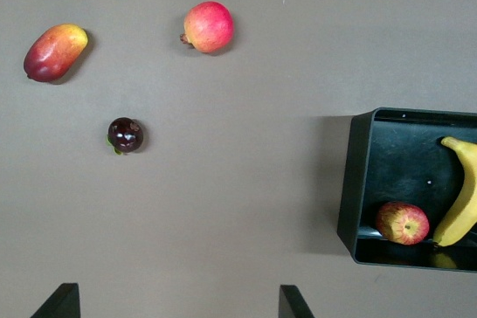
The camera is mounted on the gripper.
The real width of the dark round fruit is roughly 0.059 meters.
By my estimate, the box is 0.600 meters from the camera.
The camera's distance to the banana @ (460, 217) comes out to 0.568 meters.
